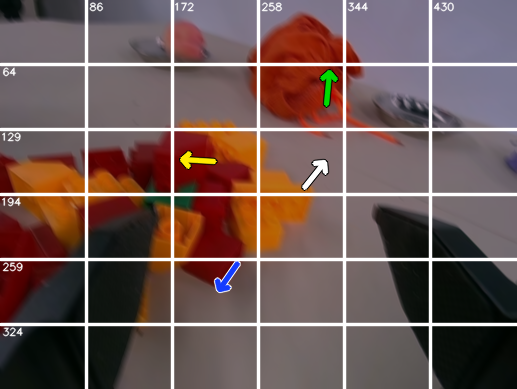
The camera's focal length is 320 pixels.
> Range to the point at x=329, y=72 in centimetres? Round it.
about 46 cm
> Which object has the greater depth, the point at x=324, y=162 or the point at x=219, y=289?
the point at x=324, y=162
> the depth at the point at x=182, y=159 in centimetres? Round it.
about 20 cm
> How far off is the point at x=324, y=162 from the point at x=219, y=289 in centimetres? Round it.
about 21 cm
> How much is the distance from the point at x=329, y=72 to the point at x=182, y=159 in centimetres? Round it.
about 34 cm
